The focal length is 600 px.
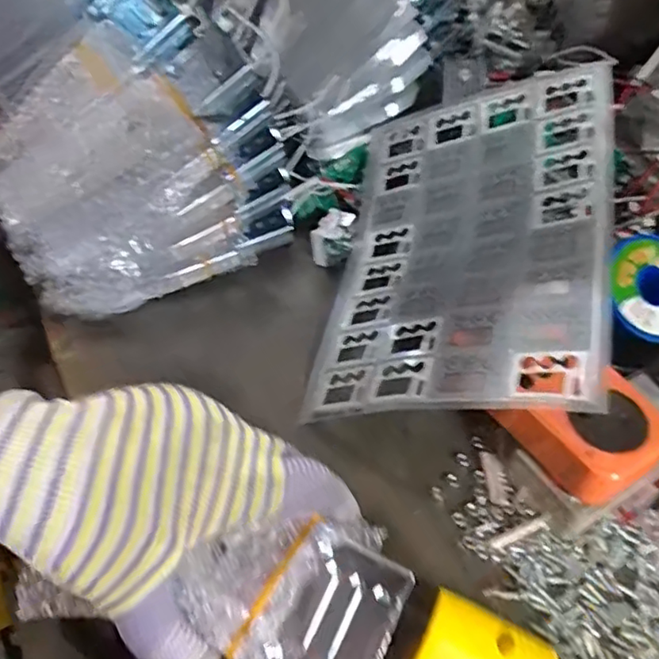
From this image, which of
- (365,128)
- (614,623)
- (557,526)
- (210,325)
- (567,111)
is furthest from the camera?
(365,128)

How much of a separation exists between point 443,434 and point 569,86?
25.7 centimetres

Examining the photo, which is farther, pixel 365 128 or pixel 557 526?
pixel 365 128

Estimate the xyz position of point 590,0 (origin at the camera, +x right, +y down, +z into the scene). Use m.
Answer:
(0.276, -0.348, 0.636)

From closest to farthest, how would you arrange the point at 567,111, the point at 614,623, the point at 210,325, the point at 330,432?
1. the point at 614,623
2. the point at 330,432
3. the point at 567,111
4. the point at 210,325

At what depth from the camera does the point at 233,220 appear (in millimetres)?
441

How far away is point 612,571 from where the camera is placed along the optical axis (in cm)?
31.9

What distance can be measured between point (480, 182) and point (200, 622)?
1.084 feet

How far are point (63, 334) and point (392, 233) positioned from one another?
0.808 feet

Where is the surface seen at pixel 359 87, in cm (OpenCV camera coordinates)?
(2.4, -19.3, 48.5)

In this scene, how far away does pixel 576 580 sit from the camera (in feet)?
1.035

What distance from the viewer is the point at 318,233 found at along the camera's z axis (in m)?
0.463

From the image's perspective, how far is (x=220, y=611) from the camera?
24.9 cm

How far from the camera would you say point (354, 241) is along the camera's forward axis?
0.465 meters

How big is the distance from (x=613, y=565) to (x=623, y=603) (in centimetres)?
2.0

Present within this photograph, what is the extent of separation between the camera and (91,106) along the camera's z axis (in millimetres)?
395

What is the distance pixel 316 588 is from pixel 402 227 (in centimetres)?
28.1

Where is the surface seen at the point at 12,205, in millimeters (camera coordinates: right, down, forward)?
(-205, -80, 398)

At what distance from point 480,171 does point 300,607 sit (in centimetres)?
31.8

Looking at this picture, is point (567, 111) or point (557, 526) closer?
point (557, 526)

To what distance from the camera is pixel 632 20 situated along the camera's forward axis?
63.2 cm

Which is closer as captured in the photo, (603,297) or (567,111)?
(603,297)

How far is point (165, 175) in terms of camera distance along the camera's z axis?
38.8 cm
